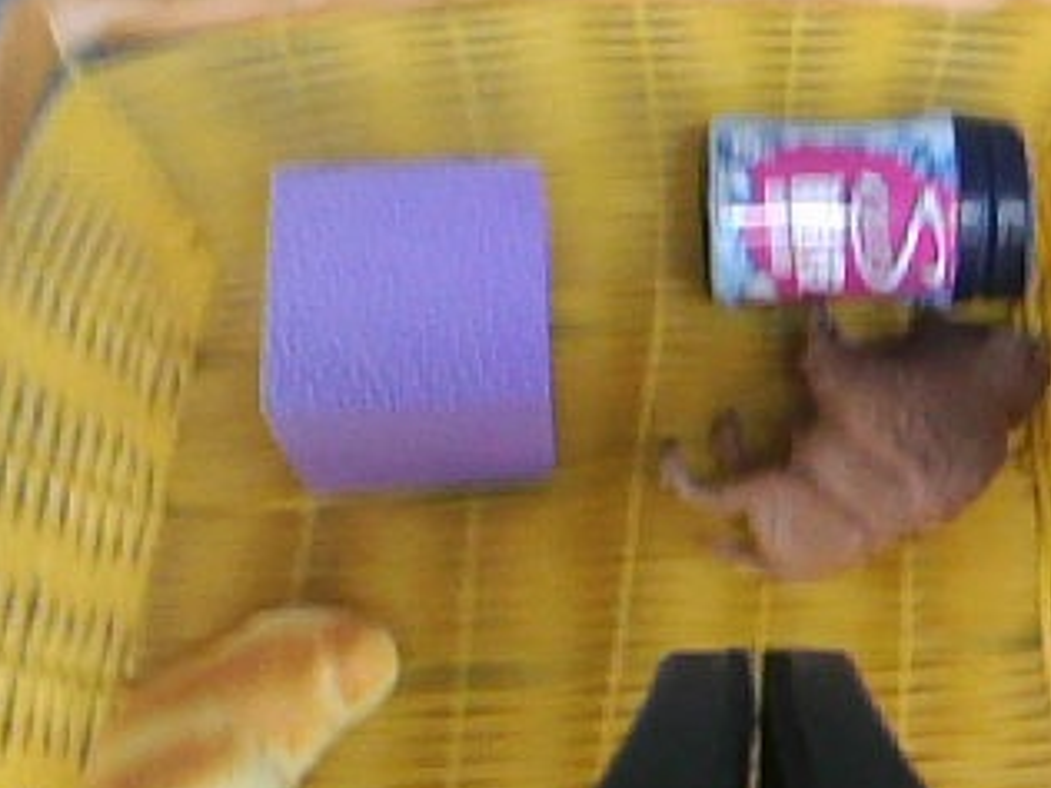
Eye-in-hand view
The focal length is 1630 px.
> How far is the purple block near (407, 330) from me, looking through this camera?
About 35.6 centimetres.
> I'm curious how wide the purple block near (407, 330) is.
About 6.0 centimetres.
